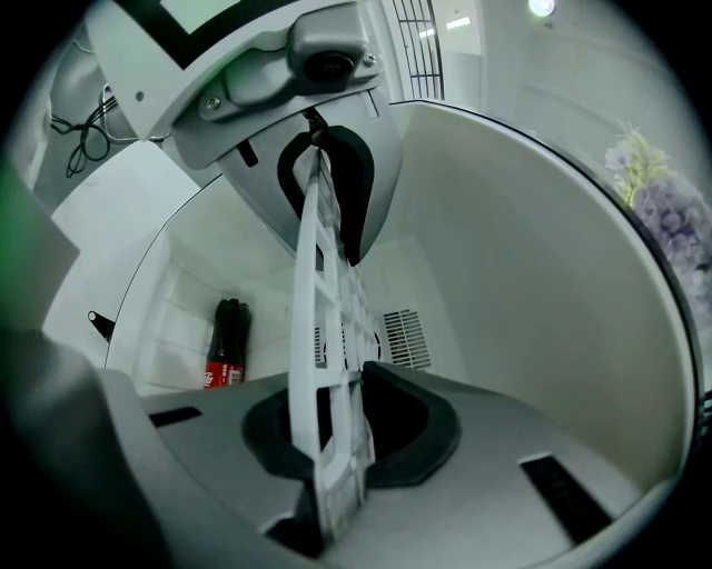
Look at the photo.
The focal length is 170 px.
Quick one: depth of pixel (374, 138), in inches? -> around 2.8 in
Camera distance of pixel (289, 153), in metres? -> around 0.067 m
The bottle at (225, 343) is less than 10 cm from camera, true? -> no
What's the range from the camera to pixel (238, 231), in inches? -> around 8.7 in
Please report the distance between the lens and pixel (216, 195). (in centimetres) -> around 16.9 cm
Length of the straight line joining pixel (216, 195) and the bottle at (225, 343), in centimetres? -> around 22.4 cm
